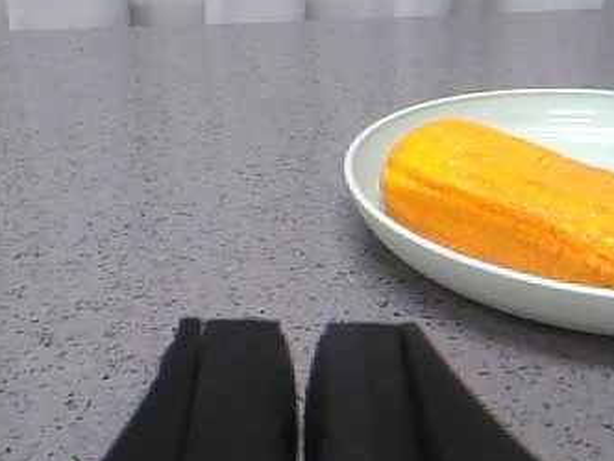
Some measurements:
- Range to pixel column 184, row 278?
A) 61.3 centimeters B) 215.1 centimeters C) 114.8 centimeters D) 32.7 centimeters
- D
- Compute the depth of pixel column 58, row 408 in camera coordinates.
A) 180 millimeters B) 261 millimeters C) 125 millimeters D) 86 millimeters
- B
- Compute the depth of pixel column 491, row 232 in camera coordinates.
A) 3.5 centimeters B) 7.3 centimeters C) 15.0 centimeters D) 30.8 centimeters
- D
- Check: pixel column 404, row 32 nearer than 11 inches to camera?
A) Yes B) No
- B
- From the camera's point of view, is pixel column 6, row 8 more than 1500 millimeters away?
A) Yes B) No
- B
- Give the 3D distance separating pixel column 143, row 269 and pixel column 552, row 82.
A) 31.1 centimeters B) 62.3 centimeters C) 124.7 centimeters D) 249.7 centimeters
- A
